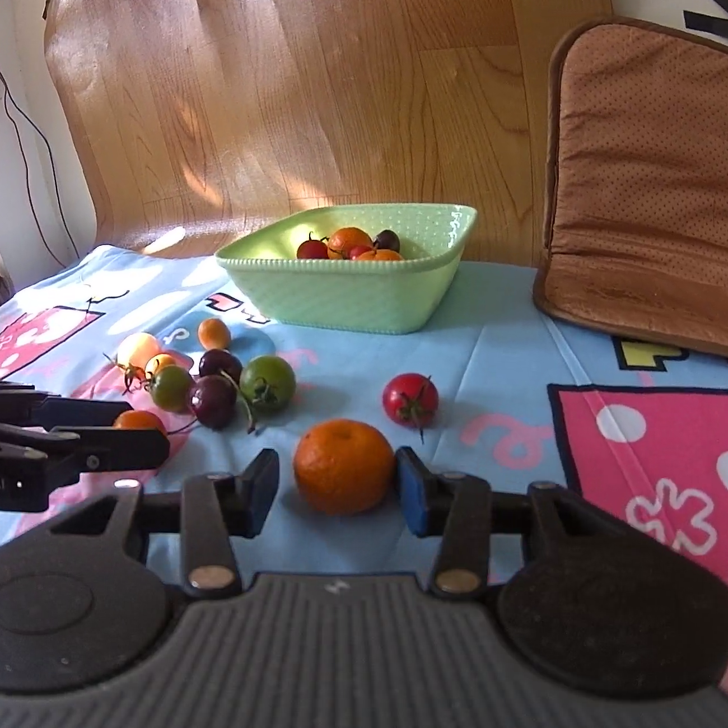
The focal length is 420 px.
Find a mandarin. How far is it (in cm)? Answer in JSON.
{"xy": [344, 466], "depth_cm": 13.9}
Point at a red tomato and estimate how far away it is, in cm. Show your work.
Position in the image: (409, 399)
Endpoints: (387, 382), (435, 416)
Span in pixels = √((435 - 387)² + (416 - 382)²) = 59 px
Physical span ≈ 2.6 cm
Distance = focal length × physical span / span in pixels = 420 × 2.6 / 59 = 18.5 cm
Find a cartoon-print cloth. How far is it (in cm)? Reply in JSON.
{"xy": [512, 359], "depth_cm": 22.1}
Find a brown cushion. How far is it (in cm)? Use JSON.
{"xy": [668, 185], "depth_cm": 24.8}
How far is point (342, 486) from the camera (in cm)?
13.8
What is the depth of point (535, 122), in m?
0.29
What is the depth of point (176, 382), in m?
0.22
